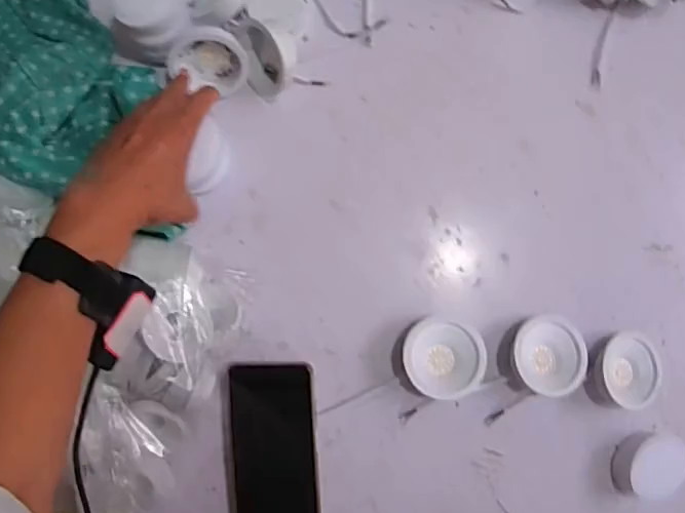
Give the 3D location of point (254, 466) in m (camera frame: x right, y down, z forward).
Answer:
(-0.077, 0.189, 0.540)

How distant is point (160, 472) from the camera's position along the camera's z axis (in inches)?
20.58

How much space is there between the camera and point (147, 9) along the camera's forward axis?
0.477 m

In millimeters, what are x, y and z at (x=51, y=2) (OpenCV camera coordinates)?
(-297, -247, 552)

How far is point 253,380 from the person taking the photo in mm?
543

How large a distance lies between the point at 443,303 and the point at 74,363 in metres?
0.322

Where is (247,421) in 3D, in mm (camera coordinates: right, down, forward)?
(-83, 147, 542)

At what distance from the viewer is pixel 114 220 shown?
1.275 feet

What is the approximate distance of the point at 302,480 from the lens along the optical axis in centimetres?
53.8

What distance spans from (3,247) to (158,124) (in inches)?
7.77

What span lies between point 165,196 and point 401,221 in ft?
0.723

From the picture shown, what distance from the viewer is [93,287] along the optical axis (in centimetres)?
36.4

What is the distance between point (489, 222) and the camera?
22.13 inches

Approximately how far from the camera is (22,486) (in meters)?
0.303

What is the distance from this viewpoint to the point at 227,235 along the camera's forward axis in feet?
1.834
